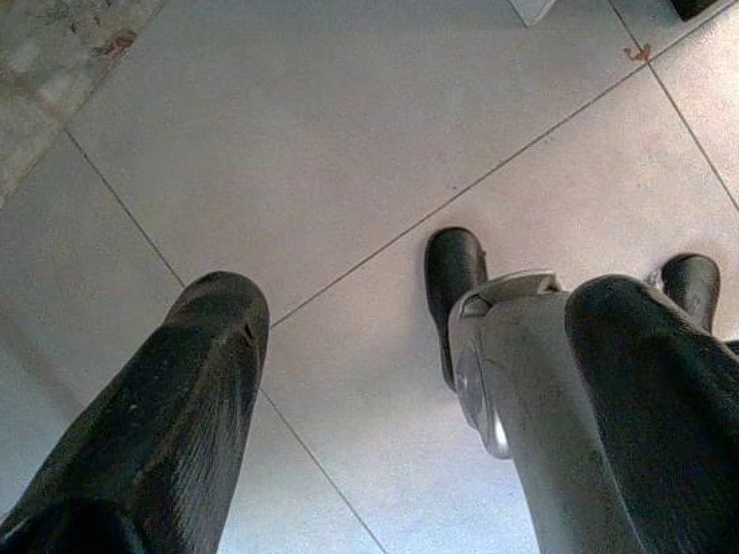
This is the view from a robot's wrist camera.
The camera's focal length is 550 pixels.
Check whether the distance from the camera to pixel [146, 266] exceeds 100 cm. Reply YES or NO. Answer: NO
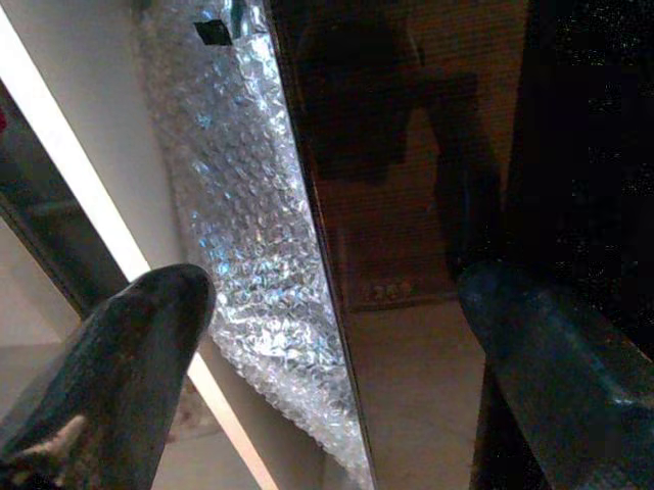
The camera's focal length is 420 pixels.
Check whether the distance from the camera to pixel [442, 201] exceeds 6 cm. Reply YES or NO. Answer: YES
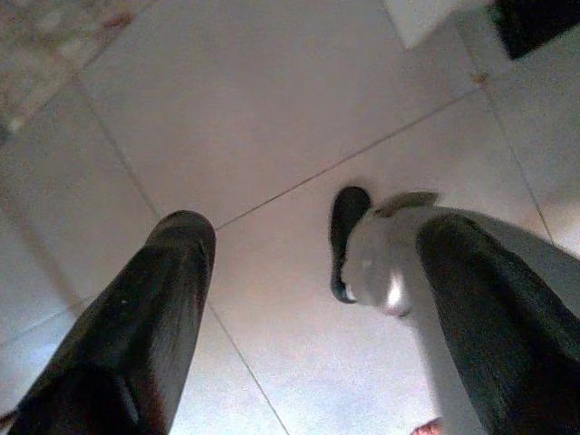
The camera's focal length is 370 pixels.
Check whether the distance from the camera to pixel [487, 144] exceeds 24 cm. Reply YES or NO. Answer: YES
